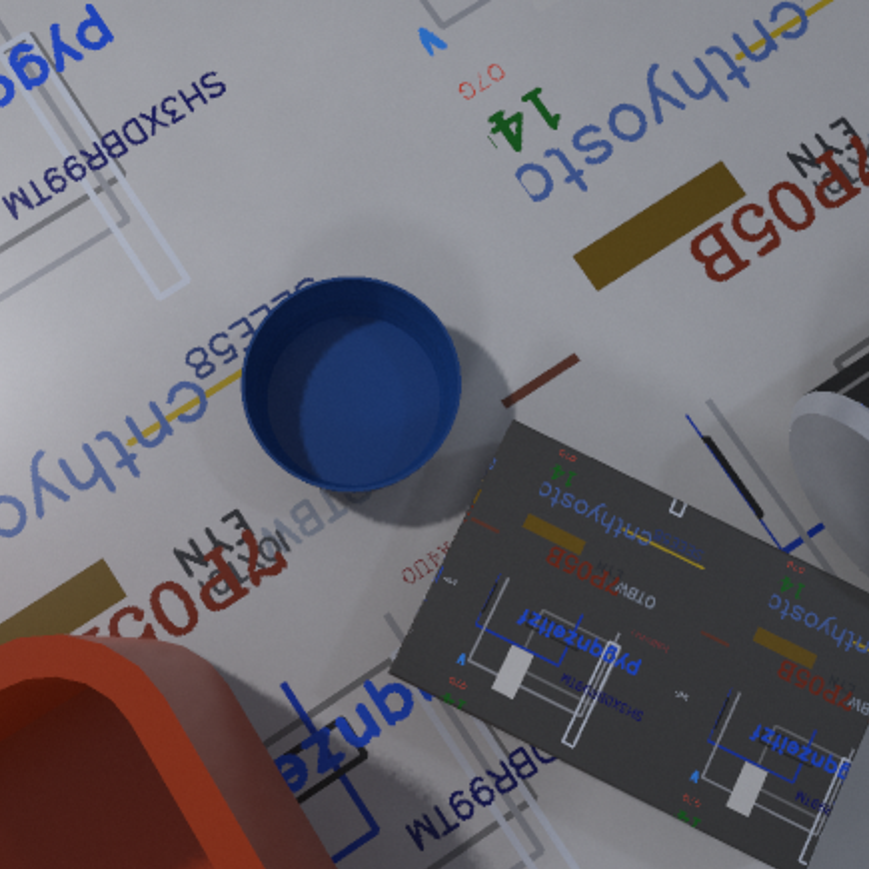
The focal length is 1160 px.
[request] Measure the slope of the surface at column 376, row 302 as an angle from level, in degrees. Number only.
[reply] 78
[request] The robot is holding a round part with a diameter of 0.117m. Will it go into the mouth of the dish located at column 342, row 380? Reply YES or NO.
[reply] NO.
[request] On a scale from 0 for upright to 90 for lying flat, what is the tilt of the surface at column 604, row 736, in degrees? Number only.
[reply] 90
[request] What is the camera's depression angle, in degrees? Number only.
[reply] 79
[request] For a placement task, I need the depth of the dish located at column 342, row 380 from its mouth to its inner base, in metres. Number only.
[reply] 0.023
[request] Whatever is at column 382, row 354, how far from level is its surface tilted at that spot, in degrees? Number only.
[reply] 0
